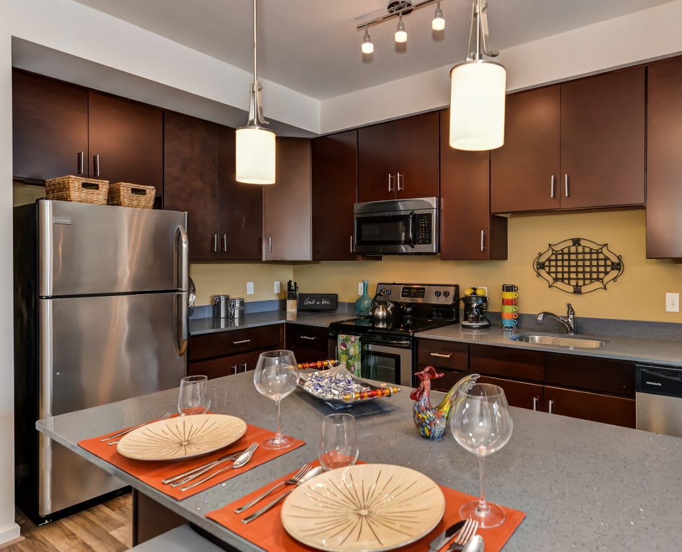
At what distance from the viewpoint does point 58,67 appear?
8.37 ft

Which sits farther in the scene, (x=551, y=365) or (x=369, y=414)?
(x=551, y=365)

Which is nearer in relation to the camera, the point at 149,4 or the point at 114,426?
the point at 114,426

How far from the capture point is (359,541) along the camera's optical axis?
2.46 ft

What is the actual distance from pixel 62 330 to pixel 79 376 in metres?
0.26

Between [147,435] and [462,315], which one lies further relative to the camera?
[462,315]

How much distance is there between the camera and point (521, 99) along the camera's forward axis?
113 inches

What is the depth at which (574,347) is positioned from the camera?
2.61m

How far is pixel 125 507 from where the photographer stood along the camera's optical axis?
2.60 metres

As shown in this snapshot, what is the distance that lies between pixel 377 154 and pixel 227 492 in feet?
9.74

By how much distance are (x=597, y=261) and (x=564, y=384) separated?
90 centimetres

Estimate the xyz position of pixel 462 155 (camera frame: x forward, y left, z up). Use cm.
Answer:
(313, -80, 79)

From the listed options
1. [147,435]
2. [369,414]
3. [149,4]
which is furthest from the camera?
[149,4]

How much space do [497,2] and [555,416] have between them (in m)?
2.04

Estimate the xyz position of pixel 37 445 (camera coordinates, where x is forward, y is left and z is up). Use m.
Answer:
(2.41, 1.54, -0.86)

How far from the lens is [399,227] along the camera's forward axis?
3.38 meters

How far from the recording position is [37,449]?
95.0 inches

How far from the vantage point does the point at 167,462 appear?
1067mm

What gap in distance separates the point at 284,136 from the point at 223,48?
1.06 meters

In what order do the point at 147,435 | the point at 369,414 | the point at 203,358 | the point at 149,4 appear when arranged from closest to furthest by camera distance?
the point at 147,435
the point at 369,414
the point at 149,4
the point at 203,358

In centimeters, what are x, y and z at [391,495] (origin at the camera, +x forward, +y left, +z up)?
(88, -9, -41)

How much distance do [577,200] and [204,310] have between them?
2755 millimetres

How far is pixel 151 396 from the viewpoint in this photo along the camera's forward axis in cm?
159
